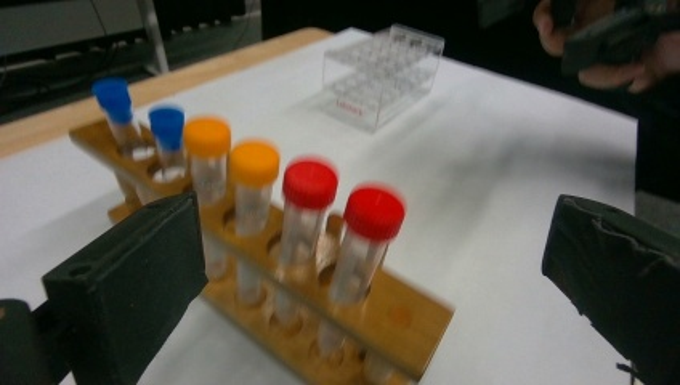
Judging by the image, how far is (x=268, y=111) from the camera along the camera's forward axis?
1.382 ft

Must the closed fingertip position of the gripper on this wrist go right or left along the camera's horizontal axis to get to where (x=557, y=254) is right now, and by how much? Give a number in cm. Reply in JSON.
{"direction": "right", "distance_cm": 4.2}

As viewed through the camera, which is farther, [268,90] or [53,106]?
[53,106]

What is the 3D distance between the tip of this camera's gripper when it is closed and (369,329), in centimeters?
5.1

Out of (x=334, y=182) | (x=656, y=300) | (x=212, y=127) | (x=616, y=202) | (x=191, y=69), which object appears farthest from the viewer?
(x=191, y=69)

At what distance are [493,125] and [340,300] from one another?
1.262ft

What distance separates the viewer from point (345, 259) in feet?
0.423

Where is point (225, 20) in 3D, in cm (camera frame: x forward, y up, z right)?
(242.2, 121.2, -80.2)

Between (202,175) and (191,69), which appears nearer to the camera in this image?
(202,175)

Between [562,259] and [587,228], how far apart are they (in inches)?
0.43

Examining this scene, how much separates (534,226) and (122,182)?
0.335m

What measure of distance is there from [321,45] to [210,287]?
1.641ft

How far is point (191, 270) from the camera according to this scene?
8.2 centimetres

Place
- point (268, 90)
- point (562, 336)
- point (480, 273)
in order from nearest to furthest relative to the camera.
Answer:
point (562, 336) → point (480, 273) → point (268, 90)

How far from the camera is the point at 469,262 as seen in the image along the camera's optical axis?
276mm

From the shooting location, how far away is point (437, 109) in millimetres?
465

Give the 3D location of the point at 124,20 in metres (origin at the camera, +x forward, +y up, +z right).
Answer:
(1.516, 0.761, -0.947)

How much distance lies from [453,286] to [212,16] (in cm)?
259.6

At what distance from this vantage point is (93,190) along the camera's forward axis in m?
0.295

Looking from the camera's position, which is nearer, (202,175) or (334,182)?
(334,182)

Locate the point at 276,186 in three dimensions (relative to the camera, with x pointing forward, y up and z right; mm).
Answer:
(321, 6, -58)

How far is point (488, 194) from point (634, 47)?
6.44 inches

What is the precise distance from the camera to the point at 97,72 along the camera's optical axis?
1.710 meters

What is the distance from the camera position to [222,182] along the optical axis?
0.575 ft

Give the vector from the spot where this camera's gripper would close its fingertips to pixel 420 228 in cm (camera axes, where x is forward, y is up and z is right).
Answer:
(18.6, -2.3, 6.0)

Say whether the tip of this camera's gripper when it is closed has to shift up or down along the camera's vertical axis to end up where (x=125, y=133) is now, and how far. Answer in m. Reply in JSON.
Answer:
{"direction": "up", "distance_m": 0.042}

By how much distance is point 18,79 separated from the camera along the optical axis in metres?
1.579
